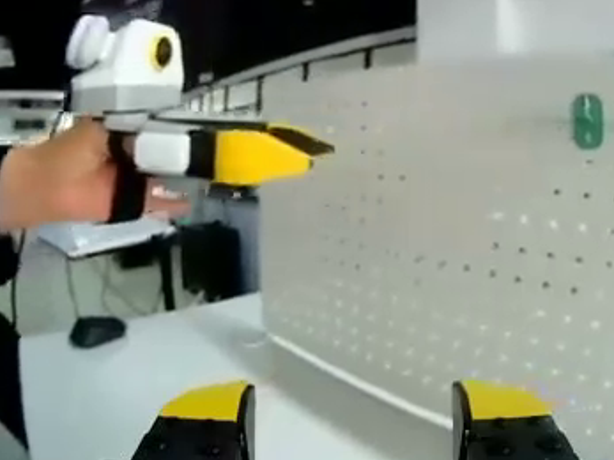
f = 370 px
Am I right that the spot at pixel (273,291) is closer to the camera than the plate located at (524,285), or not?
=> Nope.
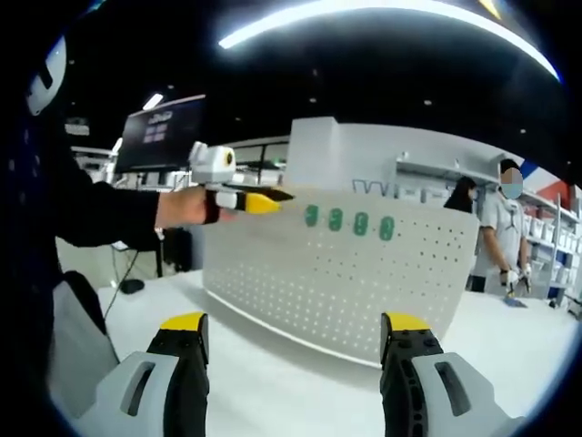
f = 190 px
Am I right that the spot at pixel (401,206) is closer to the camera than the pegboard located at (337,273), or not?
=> Yep.
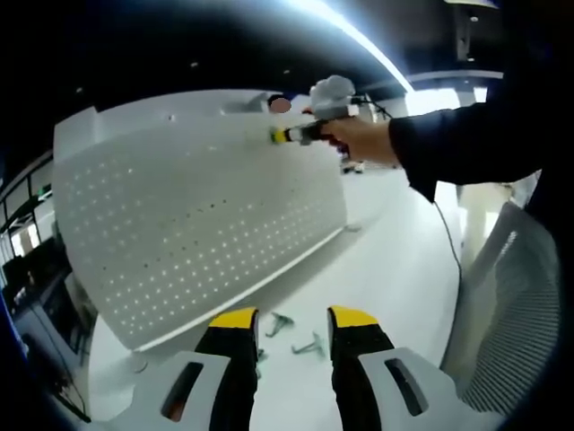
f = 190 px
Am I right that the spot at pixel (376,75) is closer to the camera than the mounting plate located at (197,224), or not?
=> Nope.
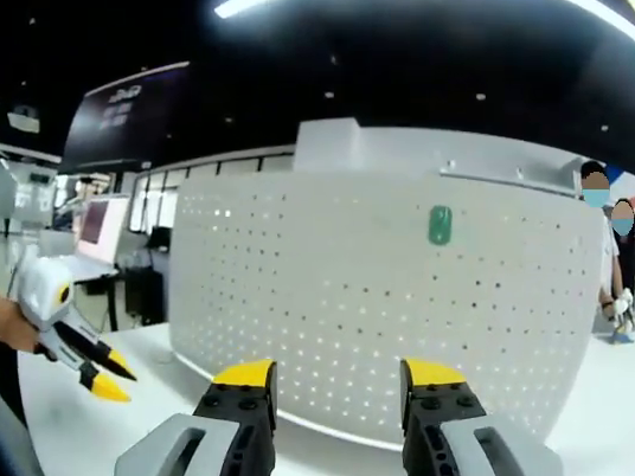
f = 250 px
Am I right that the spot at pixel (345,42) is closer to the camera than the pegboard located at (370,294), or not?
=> Nope.
